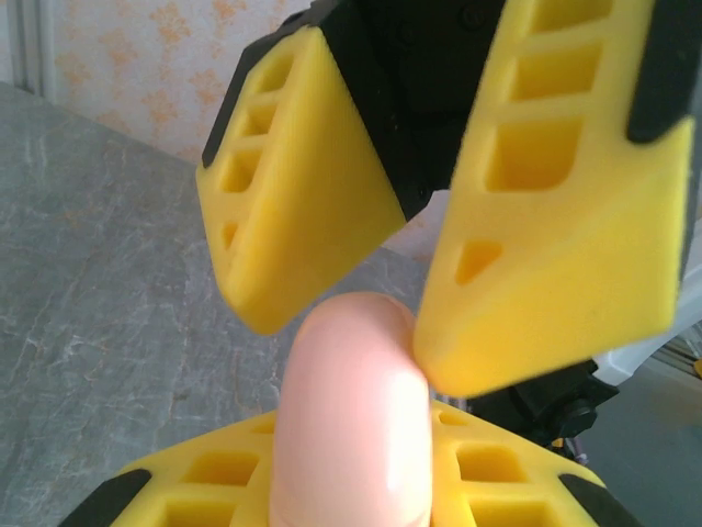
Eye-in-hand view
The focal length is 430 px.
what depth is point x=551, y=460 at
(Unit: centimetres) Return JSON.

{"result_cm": 6.6}

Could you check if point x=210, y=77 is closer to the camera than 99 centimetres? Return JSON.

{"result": true}

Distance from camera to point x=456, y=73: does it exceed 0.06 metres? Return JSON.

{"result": true}

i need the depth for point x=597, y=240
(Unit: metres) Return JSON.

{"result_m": 0.048}

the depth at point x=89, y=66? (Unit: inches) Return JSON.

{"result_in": 25.7}

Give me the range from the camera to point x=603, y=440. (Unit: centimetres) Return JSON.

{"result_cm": 52.8}

